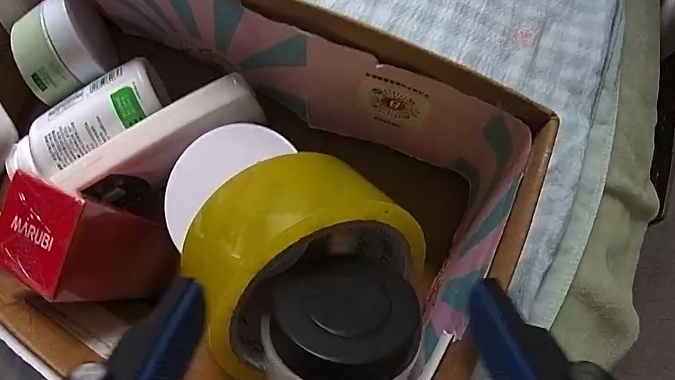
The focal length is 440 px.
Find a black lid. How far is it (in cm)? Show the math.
Pixel: (342, 316)
Edge pixels: (269, 323), (419, 323)
Size in the image = 419 - 269 = 150 px
True size: about 4.9 cm
Distance from the camera = focal length * true size / size in the image = 440 * 4.9 / 150 = 14.4 cm
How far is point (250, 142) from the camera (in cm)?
19.0
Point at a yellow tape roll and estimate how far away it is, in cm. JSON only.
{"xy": [287, 208], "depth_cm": 14.5}
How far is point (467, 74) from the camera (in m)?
0.141
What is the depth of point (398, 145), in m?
0.219
